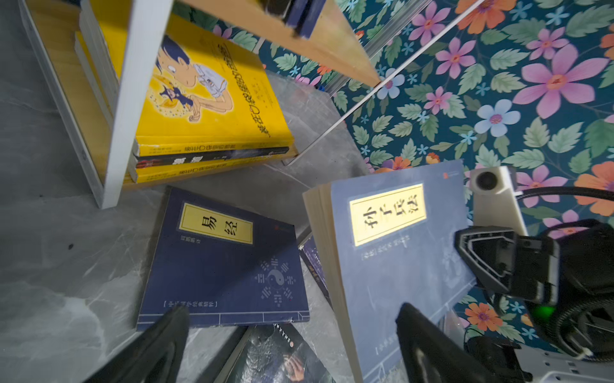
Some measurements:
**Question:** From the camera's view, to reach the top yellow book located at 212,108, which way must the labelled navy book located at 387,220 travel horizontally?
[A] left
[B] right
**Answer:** A

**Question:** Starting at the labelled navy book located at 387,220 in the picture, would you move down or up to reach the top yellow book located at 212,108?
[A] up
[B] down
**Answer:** A

